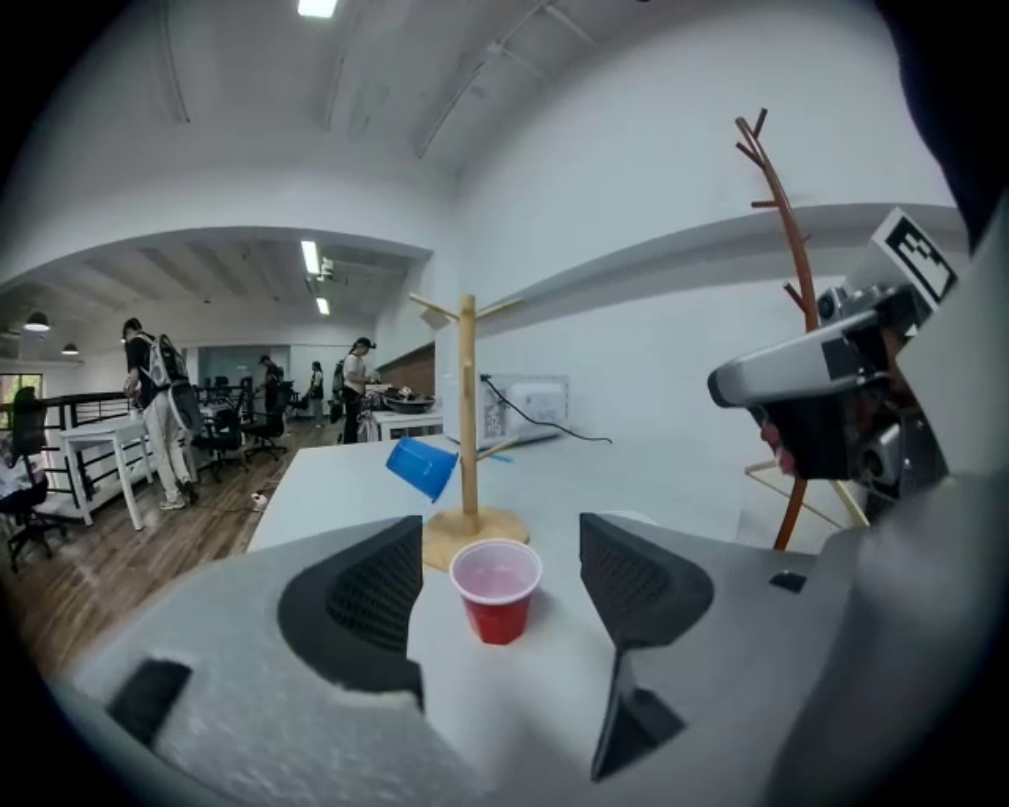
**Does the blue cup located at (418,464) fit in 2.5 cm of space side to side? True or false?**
False

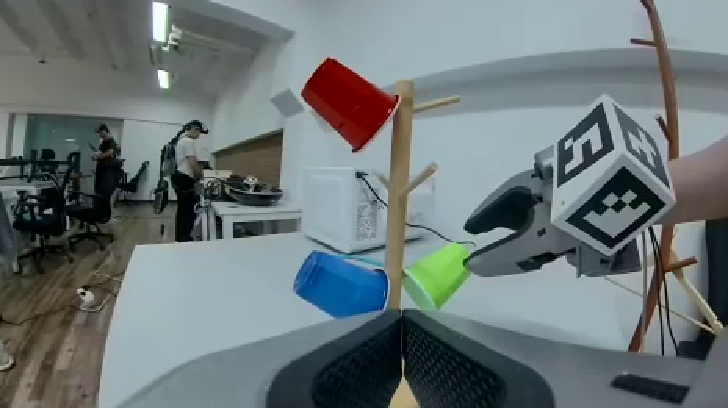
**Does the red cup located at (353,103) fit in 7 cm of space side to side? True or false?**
True

